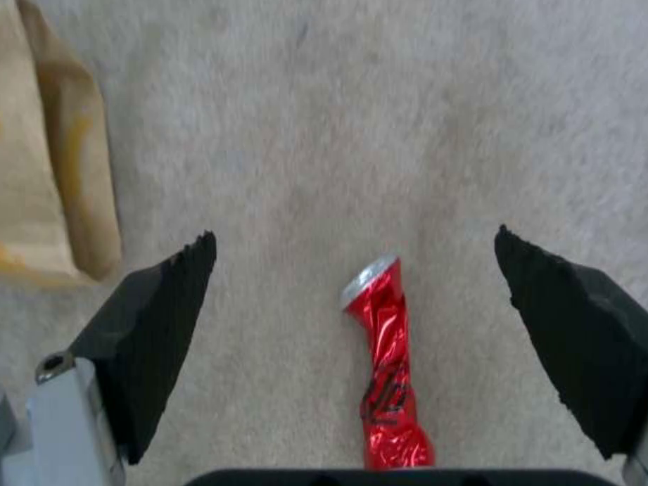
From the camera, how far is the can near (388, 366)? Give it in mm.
246 millimeters

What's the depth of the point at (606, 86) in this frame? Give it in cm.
34.3 centimeters

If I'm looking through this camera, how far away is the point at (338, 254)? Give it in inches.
12.2 inches

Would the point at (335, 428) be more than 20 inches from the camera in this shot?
no

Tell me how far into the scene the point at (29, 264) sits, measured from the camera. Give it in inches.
9.1 inches

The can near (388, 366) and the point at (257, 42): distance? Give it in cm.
27.0 centimeters

